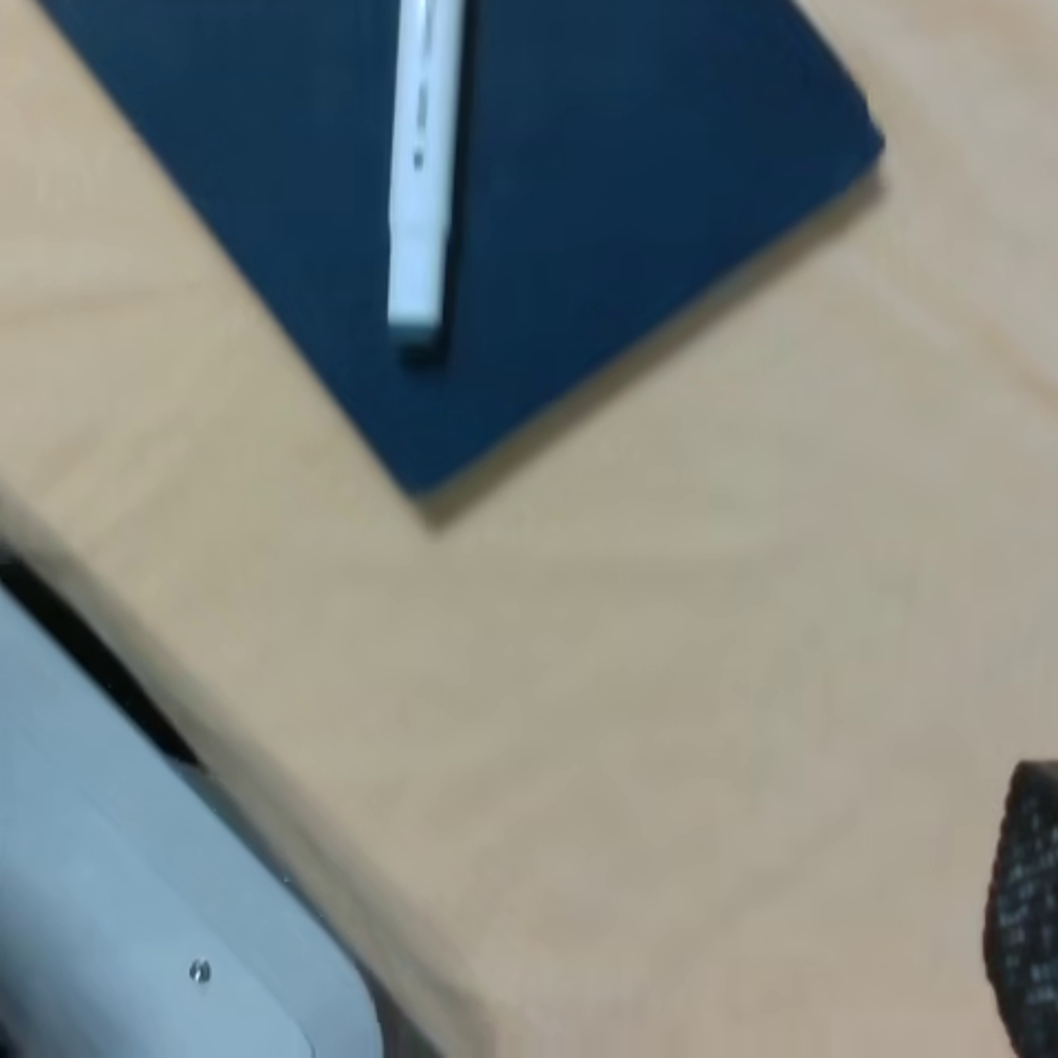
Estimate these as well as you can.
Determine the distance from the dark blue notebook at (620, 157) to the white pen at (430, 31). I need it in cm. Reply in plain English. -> It's about 5.8 cm.
